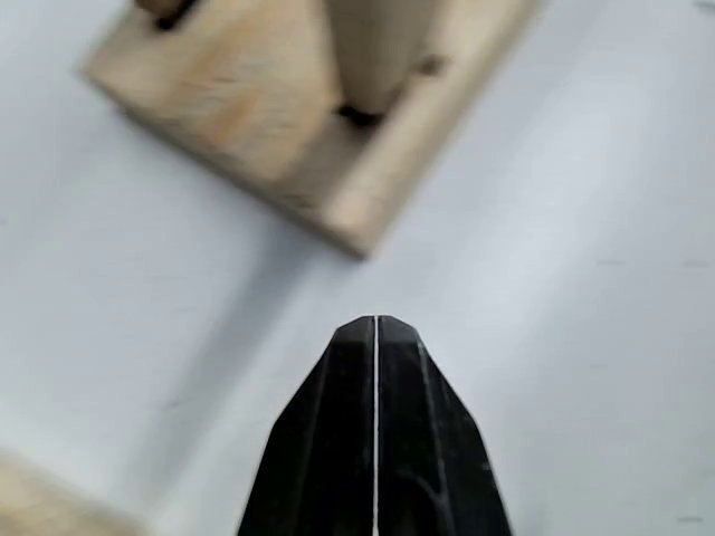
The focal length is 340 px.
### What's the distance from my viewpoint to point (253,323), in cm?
12.9 centimeters.

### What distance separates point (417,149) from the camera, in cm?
11.9 centimeters.

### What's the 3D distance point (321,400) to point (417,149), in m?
0.093 meters.

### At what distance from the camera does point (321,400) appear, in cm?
6.6 centimeters.

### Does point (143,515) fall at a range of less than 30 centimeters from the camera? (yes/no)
Yes.

